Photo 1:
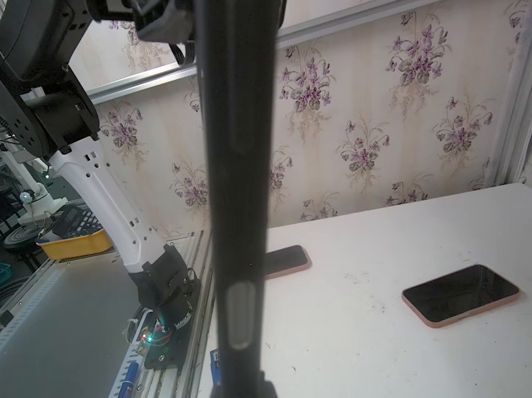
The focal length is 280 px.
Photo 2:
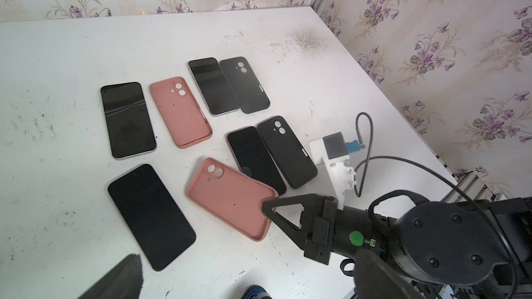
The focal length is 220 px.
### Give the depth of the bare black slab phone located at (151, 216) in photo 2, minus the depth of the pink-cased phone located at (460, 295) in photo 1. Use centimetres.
-9.4 centimeters

